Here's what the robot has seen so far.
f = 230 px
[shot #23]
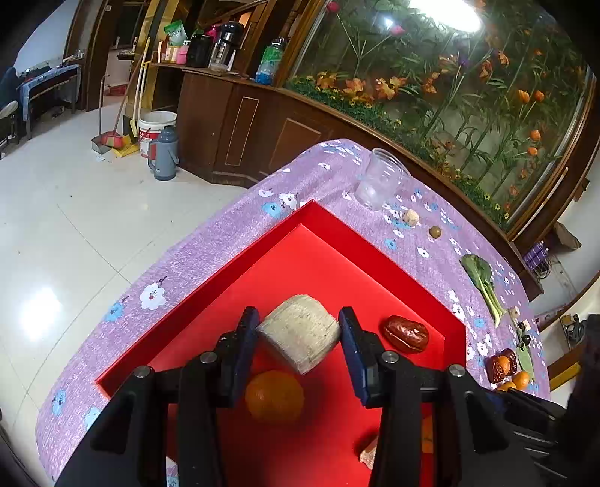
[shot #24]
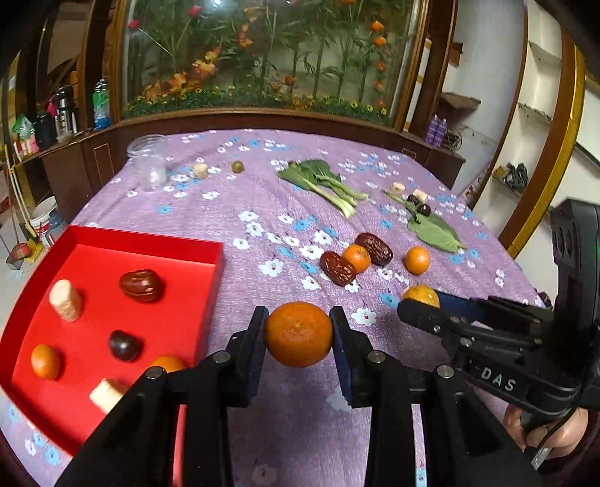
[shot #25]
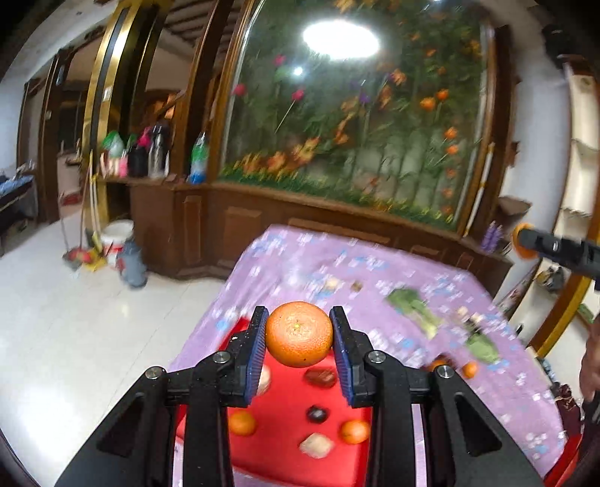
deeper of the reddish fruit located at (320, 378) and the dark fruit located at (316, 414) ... reddish fruit
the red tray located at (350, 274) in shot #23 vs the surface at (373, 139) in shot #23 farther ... surface at (373, 139) in shot #23
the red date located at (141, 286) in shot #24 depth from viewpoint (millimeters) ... 173
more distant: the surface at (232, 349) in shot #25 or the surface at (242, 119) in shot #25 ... surface at (242, 119) in shot #25
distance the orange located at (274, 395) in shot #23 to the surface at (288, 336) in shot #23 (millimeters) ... 36
